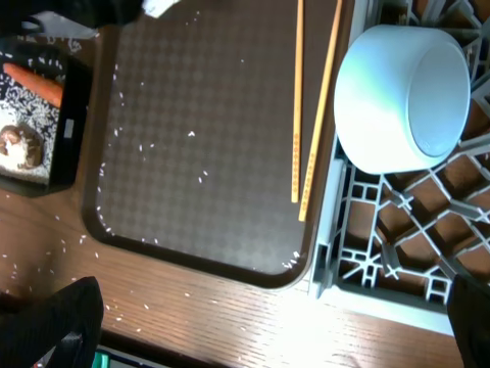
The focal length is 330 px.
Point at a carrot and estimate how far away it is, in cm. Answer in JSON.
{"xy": [33, 82], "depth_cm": 41.8}
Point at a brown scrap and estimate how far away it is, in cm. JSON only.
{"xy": [16, 138], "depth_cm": 42.6}
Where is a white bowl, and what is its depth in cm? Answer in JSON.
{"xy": [399, 97], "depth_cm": 21.3}
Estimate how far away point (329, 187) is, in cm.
25.1
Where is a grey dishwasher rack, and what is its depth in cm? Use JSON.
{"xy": [487, 255], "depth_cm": 30.3}
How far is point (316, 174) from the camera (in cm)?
34.5
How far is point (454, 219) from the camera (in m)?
0.314
